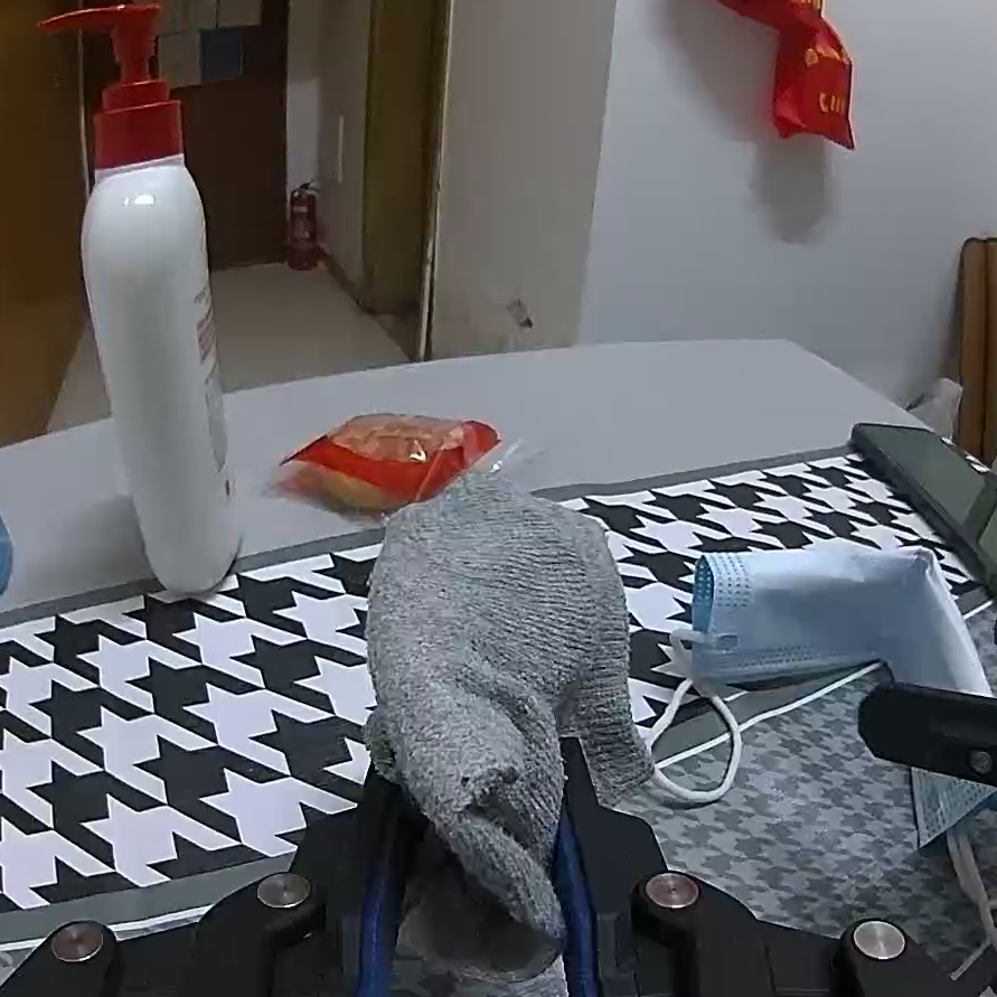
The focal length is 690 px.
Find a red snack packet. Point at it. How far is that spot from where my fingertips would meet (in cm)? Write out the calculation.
Where the fingertips would meet: pixel (475, 761), depth ~ 13.1 cm
Red snack packet: pixel (381, 462), depth ~ 26.6 cm
Ahead = object depth - fingertip depth = 26.6 - 13.1 = 13.5 cm
Right of the fingertips ~ -3.7 cm
Down from the fingertips ~ -8.1 cm
Straight-line distance = sqrt(ahead**2 + right**2 + down**2) = sqrt(13.5**2 + (-3.7)**2 + (-8.1)**2) = 16.2 cm
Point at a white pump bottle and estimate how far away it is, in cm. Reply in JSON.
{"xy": [144, 250], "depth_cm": 15.8}
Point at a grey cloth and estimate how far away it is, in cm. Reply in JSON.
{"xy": [499, 608], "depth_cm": 11.1}
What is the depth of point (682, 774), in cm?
18.6
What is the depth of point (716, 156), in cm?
110.4
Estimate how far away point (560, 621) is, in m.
0.11
